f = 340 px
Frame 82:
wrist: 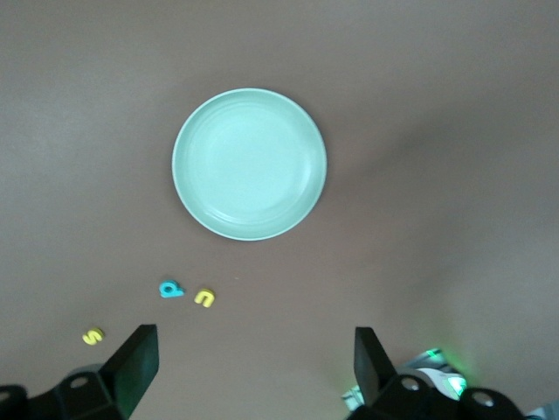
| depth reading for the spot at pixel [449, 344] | 24 inches. |
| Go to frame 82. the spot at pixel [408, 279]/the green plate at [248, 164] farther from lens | The spot at pixel [408, 279]. |
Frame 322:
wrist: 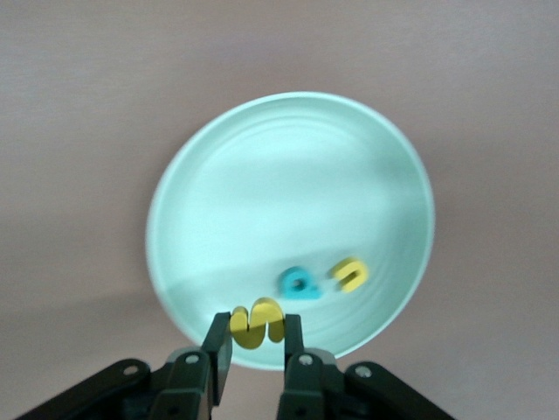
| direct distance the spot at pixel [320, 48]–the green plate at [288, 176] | 4 inches. |
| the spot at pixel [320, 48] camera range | 9 inches. |
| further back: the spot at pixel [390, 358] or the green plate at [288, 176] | The spot at pixel [390, 358]. |
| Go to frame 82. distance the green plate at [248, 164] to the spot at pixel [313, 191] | 4 inches. |
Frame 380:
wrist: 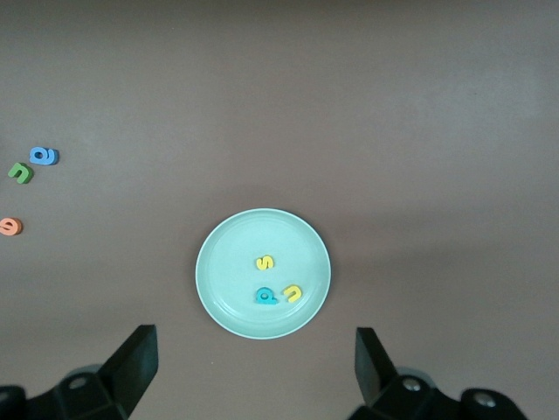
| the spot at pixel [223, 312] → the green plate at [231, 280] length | 2 inches. |
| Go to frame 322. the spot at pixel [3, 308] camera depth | 9 inches. |
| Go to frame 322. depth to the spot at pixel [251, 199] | 10 inches. |
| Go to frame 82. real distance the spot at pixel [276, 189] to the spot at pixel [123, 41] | 10 inches. |
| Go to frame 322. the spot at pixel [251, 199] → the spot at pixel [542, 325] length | 12 inches. |
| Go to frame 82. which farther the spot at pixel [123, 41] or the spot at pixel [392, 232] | The spot at pixel [392, 232]. |
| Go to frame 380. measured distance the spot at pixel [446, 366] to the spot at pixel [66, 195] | 26 inches. |
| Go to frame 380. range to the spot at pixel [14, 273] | 20 inches. |
